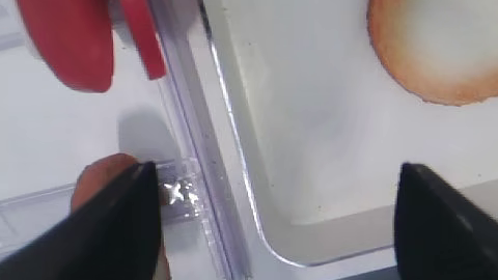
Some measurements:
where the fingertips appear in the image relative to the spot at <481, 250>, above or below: above
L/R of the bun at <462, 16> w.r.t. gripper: right
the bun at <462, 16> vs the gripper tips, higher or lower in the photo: higher
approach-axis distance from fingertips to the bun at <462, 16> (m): 0.146
